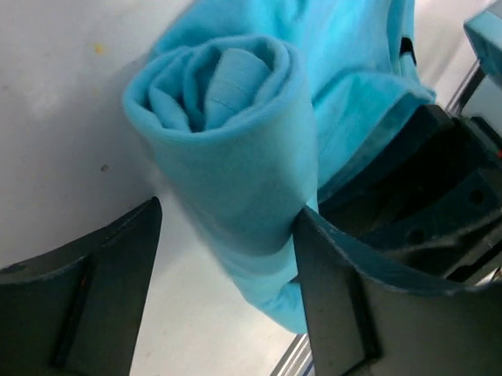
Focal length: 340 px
Question: What's the distance from my viewpoint to the teal cloth @ <276, 88> (meters)? Number only.
Answer: 0.103

Question: Compute the lateral displacement of the teal cloth @ <276, 88> from the center of the fingertips. (in meters) Number only. Use signs: + is right.
Answer: +0.017

